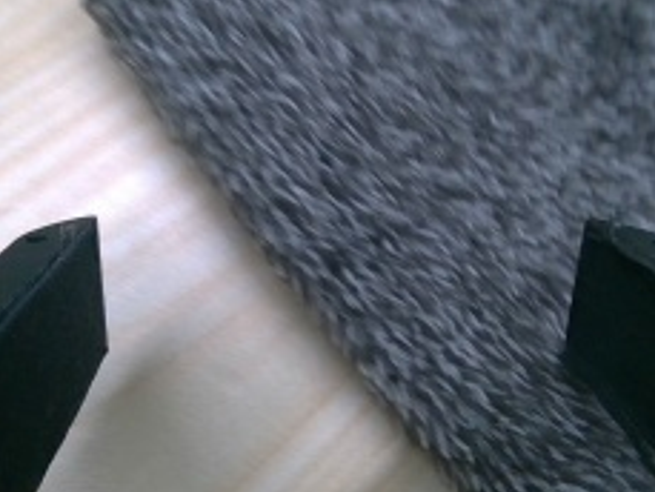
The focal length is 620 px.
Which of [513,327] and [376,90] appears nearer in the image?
[513,327]

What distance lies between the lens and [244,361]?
11.3 centimetres

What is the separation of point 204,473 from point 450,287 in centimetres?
5.5

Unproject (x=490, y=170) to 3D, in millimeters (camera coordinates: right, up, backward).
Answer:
(33, 15, -128)

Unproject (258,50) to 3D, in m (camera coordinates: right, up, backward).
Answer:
(-0.015, 0.041, -0.129)

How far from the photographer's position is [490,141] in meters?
0.130

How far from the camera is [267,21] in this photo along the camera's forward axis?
0.432 ft

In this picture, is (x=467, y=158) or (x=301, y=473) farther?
(x=467, y=158)

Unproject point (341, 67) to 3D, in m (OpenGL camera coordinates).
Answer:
(0.003, 0.038, -0.131)

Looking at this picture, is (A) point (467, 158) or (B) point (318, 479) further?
(A) point (467, 158)

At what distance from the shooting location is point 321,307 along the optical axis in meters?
0.114

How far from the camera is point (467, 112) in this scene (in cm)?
13.2

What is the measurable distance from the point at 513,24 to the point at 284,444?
0.103 metres

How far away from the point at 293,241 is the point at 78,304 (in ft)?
0.143

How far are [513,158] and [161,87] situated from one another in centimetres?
7.3

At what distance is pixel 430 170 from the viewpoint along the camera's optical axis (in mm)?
125

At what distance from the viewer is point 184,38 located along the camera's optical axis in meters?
0.127

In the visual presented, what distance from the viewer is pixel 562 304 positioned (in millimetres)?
103

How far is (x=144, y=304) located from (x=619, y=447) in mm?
81

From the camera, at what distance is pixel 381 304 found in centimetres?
11.4

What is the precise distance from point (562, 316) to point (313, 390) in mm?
44
